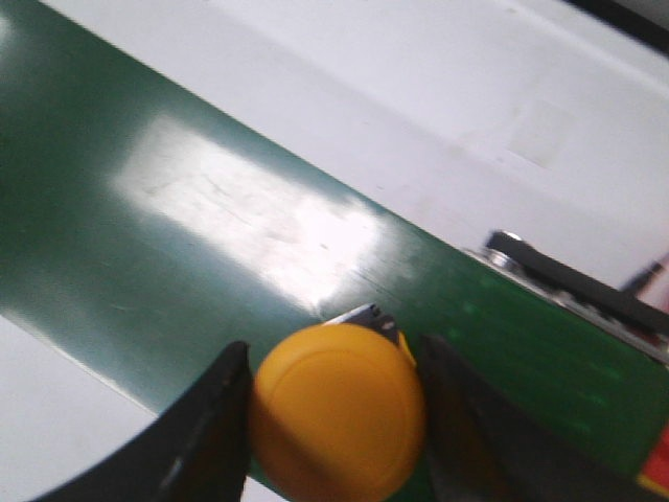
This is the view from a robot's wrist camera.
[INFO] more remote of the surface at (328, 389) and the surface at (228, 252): the surface at (228, 252)
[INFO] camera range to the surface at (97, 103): 275mm
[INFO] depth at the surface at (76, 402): 324mm
